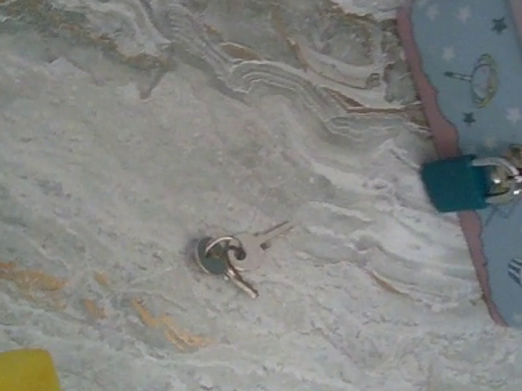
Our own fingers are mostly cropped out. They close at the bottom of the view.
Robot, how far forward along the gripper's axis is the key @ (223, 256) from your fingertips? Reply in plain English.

9.0 cm.

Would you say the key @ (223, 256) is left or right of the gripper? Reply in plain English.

Left, that's it.

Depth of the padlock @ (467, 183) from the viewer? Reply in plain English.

It's 22.8 cm away.

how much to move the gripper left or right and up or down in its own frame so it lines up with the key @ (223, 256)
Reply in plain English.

Aligning the claw with the key @ (223, 256) in the tool frame takes 2.8 cm to the left and 3.4 cm down.

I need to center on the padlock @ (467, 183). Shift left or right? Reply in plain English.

Right for the padlock @ (467, 183).

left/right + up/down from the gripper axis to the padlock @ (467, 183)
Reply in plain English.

Go 7.3 cm to the right and 2.7 cm down.

